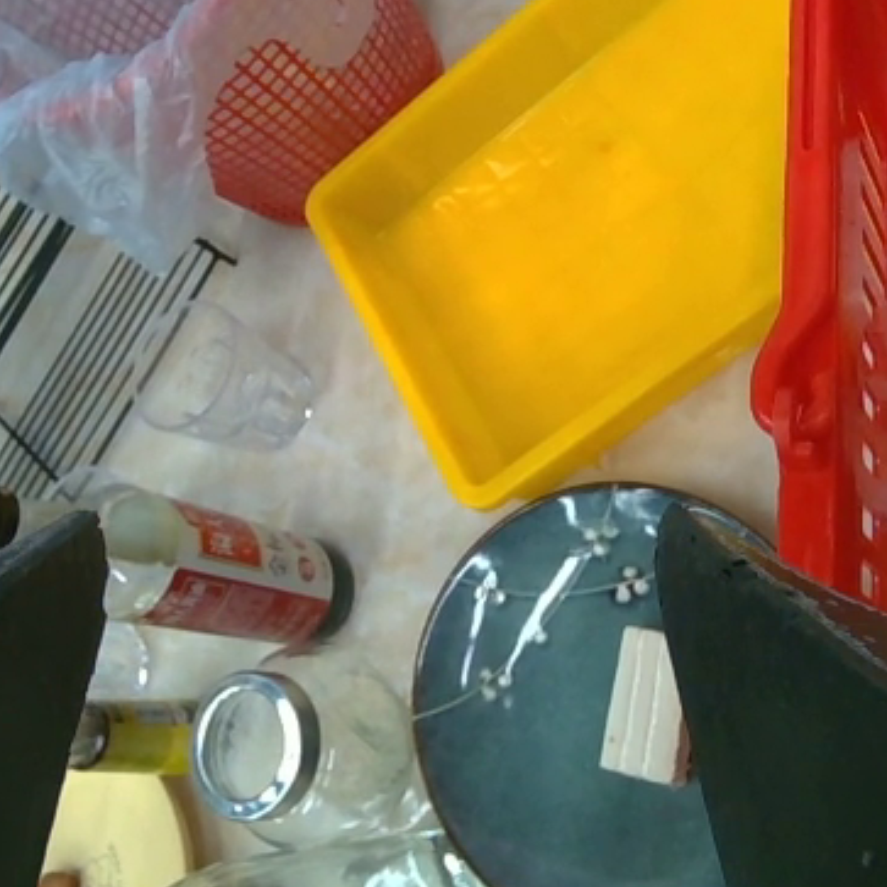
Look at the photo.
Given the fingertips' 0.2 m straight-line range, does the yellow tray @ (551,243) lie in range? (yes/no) No
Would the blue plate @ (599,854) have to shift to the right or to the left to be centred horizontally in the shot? left
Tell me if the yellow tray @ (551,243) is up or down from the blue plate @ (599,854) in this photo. up
